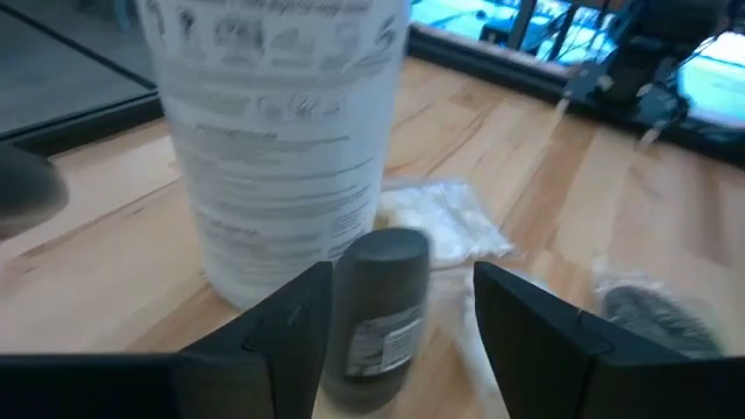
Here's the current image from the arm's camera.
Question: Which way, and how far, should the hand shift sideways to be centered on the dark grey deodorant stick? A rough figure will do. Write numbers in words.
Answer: eight millimetres left

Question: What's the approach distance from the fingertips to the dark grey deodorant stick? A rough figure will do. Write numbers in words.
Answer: six millimetres

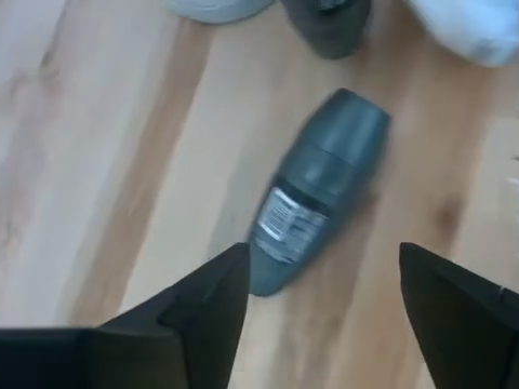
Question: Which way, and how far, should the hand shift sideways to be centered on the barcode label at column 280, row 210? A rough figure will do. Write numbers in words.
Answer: nineteen millimetres left

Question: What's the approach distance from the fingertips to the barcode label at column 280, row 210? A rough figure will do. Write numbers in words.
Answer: sixty-two millimetres

